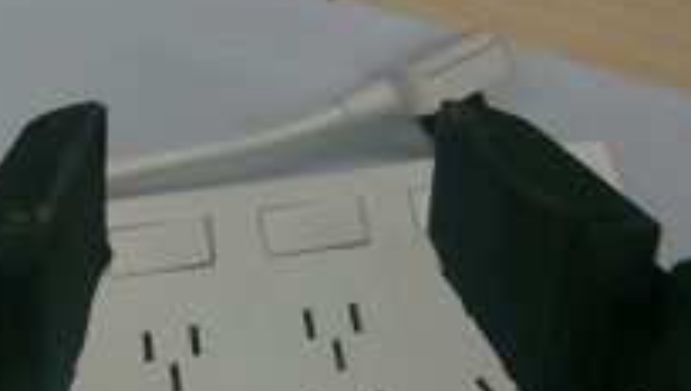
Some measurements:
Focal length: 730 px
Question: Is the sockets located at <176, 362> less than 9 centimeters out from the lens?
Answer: no

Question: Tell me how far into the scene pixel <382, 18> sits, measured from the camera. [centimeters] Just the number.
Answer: 26.6

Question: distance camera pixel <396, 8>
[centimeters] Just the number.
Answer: 29.5

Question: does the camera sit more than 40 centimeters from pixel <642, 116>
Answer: no

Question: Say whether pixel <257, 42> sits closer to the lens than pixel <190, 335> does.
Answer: no

